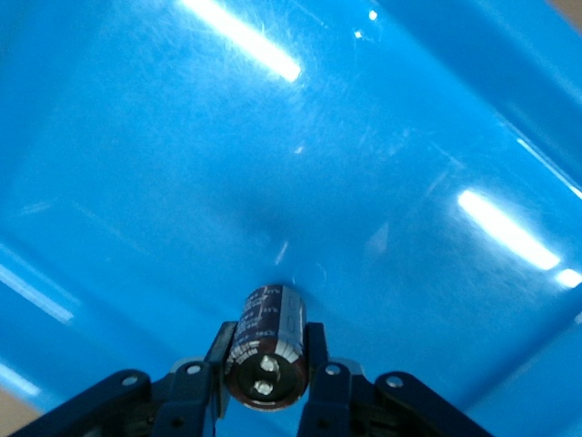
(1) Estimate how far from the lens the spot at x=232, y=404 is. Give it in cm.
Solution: 20
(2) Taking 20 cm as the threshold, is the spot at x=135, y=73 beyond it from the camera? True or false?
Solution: false
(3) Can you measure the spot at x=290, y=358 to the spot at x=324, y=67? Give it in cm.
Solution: 12
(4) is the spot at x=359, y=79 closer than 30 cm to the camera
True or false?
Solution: true
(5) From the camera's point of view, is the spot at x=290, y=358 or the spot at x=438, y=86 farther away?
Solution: spot at x=438, y=86
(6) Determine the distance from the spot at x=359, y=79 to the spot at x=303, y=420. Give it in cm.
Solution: 13
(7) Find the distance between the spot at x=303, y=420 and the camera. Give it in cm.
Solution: 9
